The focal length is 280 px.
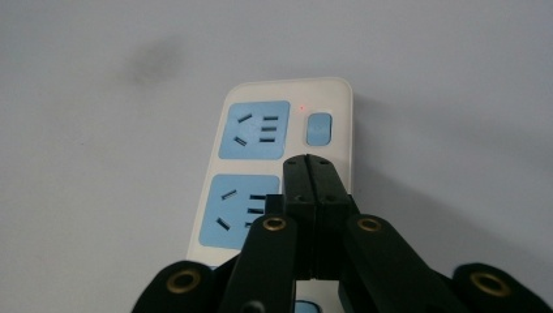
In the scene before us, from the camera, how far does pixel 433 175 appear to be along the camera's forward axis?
0.14 meters

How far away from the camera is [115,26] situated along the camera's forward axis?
0.906 ft

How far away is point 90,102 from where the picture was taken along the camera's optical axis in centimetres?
23.5

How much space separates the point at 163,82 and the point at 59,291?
0.503 ft

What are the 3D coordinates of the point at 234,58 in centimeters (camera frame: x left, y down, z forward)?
(3.1, -7.4, 21.2)

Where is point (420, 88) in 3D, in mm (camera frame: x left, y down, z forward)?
(-84, -40, 163)

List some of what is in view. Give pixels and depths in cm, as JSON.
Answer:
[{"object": "small red light", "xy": [303, 107], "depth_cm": 14.2}, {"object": "strip", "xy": [253, 131], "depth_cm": 14.4}, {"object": "blue switch button", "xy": [320, 128], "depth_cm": 13.5}]

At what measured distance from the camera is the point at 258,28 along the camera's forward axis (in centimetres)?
21.9

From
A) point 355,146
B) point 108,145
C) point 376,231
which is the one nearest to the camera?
point 376,231

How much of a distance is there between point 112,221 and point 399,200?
169 millimetres

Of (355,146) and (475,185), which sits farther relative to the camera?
(355,146)

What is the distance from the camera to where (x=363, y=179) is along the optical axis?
0.491ft

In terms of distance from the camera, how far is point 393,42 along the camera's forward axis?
18.1 centimetres

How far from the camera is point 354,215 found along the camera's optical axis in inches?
2.86

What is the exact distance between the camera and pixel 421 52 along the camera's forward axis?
6.80 inches

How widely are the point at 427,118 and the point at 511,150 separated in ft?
0.13

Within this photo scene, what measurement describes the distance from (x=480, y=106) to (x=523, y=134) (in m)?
0.02

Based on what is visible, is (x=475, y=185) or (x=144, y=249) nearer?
(x=475, y=185)
